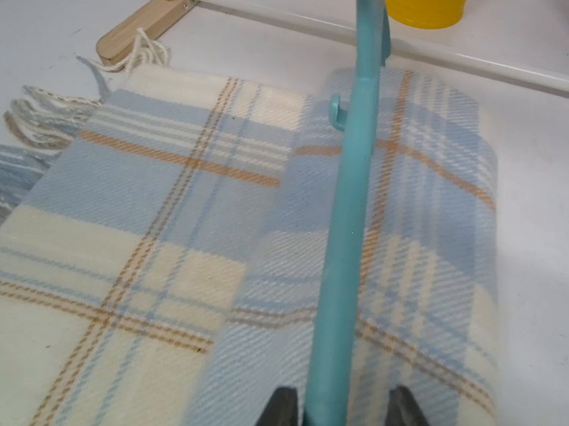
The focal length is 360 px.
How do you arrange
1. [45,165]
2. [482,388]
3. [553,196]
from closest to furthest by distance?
[482,388] < [553,196] < [45,165]

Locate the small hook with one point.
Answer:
[336,110]

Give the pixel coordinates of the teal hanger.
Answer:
(352, 215)

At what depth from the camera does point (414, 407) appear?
8.0 cm

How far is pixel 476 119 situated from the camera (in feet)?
0.719

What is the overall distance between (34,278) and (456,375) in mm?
217

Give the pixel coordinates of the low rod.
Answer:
(485, 70)

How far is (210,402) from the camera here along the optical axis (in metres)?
0.163

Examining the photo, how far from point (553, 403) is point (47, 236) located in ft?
0.940

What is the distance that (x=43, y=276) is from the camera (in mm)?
216

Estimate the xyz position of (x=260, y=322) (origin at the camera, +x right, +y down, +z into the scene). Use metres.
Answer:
(-0.010, 0.047, 0.173)

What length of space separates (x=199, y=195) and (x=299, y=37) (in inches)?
8.11

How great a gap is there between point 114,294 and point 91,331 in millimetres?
19

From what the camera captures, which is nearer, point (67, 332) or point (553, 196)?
point (67, 332)

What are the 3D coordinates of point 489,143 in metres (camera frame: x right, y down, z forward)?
(0.133, -0.042, 0.215)

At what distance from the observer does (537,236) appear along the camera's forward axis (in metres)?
0.213

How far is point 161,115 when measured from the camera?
0.914 feet

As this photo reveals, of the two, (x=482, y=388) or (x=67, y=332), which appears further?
(x=67, y=332)

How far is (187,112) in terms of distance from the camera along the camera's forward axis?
0.914 ft

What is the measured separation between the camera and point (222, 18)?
0.382 m

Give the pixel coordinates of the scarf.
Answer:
(130, 270)
